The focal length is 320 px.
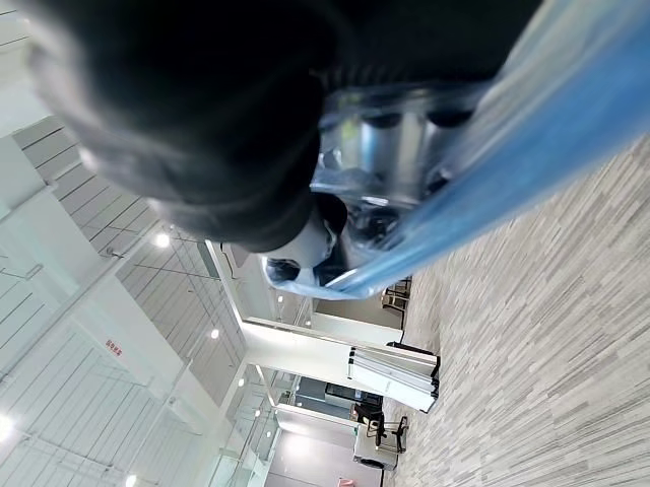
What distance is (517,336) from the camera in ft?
5.906

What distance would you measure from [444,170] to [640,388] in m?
1.402

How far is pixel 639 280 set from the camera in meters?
1.058

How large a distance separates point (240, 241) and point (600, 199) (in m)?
1.767

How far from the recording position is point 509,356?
1.856 metres

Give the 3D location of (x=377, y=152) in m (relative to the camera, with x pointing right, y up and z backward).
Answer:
(0.018, 0.028, -0.086)

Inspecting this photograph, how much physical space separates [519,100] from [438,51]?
19mm

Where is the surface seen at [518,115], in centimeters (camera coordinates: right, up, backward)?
(4.2, 2.9, -6.5)

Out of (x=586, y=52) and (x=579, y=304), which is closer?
(x=586, y=52)

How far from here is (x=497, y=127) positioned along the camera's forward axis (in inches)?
2.71

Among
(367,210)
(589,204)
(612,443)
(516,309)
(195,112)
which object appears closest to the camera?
(195,112)

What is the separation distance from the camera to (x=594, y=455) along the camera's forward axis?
3.605 feet

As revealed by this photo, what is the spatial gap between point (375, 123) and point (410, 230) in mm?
31

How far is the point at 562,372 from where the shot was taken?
4.481ft

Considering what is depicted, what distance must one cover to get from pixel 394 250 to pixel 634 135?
2.11 inches

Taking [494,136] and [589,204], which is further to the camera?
[589,204]

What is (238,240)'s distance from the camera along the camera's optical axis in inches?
2.70

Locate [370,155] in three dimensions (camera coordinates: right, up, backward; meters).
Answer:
(0.016, 0.028, -0.087)

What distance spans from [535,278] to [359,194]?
2015 millimetres

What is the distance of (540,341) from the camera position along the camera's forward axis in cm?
156.8

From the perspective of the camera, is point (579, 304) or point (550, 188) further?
point (579, 304)

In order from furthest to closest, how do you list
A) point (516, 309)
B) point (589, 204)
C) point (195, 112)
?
1. point (516, 309)
2. point (589, 204)
3. point (195, 112)

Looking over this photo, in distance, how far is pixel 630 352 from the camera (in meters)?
1.044
